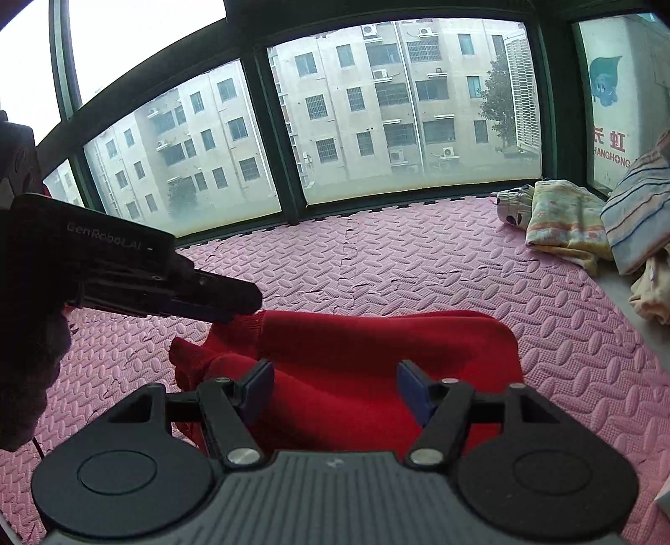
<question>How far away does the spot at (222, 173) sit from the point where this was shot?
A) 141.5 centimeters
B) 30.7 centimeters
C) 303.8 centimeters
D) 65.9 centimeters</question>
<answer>D</answer>
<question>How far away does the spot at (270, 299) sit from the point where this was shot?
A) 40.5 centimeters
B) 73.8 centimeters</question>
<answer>A</answer>
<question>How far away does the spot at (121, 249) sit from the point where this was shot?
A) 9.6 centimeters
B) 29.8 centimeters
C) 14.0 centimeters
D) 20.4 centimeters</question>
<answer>A</answer>
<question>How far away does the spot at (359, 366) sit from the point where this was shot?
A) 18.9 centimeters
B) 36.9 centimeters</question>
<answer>A</answer>
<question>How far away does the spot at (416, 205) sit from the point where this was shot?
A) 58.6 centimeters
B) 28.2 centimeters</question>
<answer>A</answer>
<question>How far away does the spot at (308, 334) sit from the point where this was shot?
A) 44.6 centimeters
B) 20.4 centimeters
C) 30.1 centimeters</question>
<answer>B</answer>
